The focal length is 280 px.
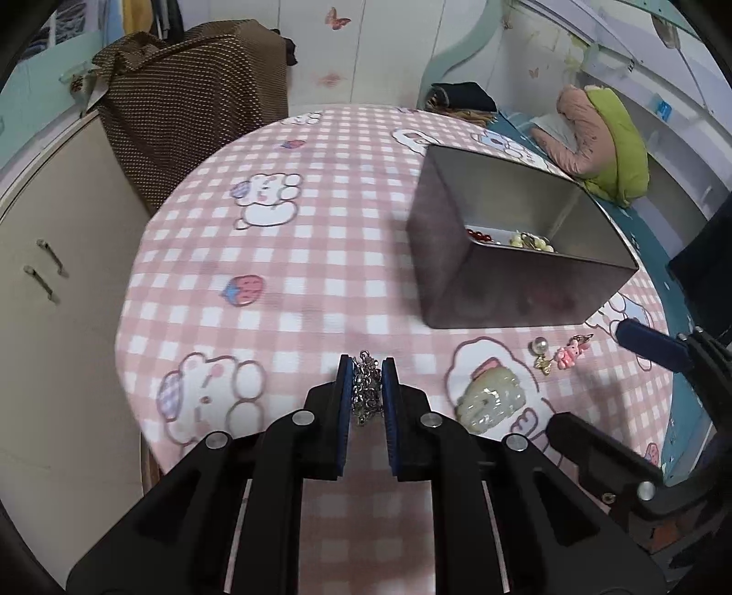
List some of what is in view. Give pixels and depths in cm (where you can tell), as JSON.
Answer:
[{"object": "pink bear charm", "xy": [570, 355], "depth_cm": 14.9}, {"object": "pearl charm", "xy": [541, 349], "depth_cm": 15.0}, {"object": "pink checked tablecloth", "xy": [284, 292], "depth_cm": 16.2}, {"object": "tin box", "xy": [517, 297], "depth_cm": 13.6}, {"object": "silver chain", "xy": [366, 389]}, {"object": "pale green stone", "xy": [492, 405], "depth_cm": 13.1}]

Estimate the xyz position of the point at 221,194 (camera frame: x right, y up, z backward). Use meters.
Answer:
(-0.127, 0.088, -0.213)

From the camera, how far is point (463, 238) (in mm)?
110

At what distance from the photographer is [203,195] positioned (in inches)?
8.34

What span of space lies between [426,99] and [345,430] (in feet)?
5.274

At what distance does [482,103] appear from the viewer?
1.089 m

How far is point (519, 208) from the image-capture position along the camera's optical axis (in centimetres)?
19.8

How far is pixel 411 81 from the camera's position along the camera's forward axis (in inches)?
46.64

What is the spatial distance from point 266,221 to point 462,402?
179mm

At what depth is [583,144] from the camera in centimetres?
90.8

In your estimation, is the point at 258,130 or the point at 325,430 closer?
the point at 325,430

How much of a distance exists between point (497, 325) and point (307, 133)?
29.4 centimetres

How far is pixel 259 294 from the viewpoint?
15.9cm

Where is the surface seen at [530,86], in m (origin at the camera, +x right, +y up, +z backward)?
(1.049, 1.324, -1.184)

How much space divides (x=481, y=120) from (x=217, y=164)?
138.6 centimetres

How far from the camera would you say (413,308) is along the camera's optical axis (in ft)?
0.544

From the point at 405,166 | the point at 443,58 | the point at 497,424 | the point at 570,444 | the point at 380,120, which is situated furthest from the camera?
the point at 443,58

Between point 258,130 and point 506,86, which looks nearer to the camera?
point 258,130
